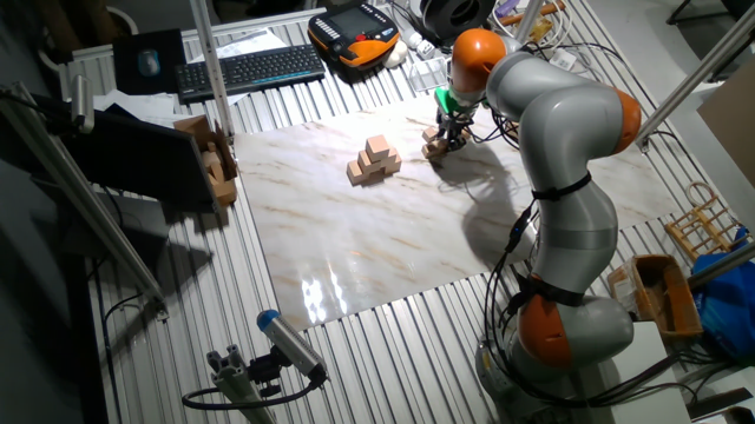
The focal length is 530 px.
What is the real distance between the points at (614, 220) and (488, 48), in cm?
48.8
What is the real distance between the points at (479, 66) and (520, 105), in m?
0.20
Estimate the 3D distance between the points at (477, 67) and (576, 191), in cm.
42.9
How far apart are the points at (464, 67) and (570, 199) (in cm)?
45.3
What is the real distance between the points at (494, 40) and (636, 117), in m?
0.41
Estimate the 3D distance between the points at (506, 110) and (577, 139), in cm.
22.3
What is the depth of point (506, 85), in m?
1.06
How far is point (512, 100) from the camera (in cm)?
105.7
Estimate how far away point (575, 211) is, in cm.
92.5
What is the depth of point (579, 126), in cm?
88.5
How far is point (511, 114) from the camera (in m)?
1.08
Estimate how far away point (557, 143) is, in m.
0.89
